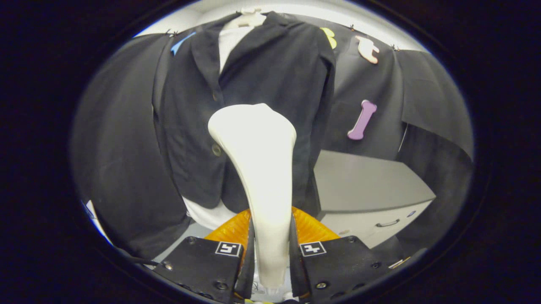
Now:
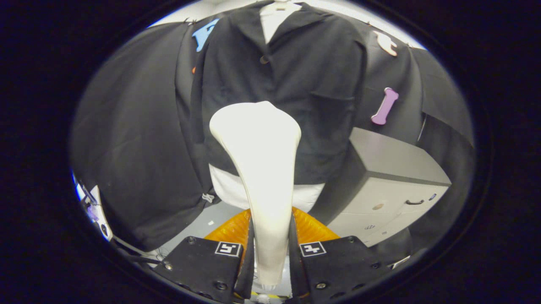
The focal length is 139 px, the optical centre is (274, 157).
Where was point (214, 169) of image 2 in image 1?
[185, 198]
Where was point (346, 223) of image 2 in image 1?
hidden
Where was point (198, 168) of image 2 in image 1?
[177, 186]
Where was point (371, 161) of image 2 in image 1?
[331, 195]
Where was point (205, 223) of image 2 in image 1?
hidden
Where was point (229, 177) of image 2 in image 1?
[199, 206]
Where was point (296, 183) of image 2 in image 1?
hidden
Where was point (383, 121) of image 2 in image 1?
[360, 136]
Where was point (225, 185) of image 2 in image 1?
[196, 212]
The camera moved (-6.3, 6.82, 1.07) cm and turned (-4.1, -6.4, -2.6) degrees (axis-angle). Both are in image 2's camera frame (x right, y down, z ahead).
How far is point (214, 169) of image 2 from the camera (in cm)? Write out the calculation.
Match in image 1: (185, 198)
Lens distortion: too large to triangulate
Depth: about 37.8 cm
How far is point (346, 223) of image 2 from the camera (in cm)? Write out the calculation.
Match in image 1: hidden, so can't triangulate
Depth: about 35.1 cm
